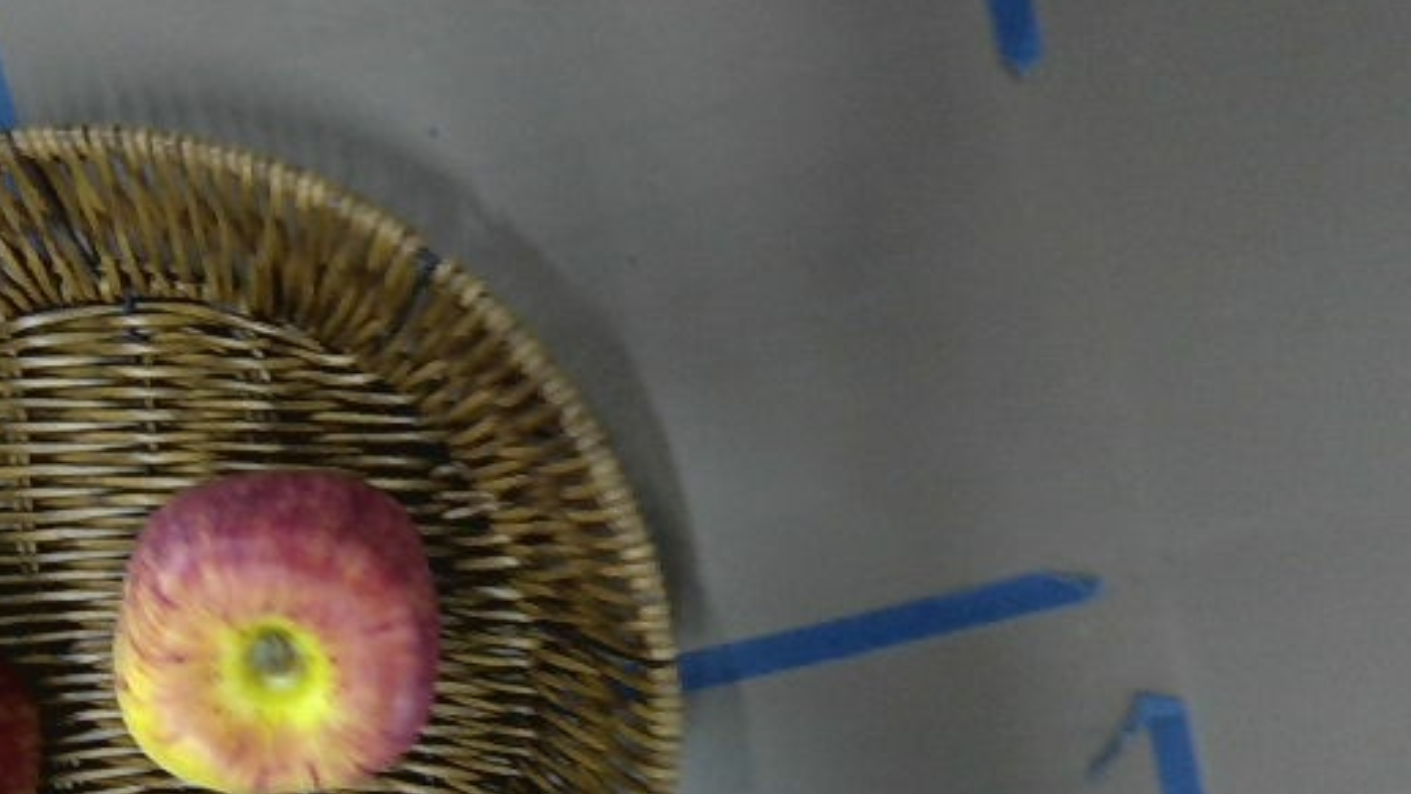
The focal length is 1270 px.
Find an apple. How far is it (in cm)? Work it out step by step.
Position in the image: (279, 618)
Endpoints: (115, 633), (438, 633)
Apparent size = 438 - 115 = 323 px
Actual size: about 6.3 cm
Depth = focal length * actual size / apparent size = 1270 * 6.3 / 323 = 24.8 cm
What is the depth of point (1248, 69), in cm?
28.5
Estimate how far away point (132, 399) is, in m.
0.304
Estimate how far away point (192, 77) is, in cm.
29.8
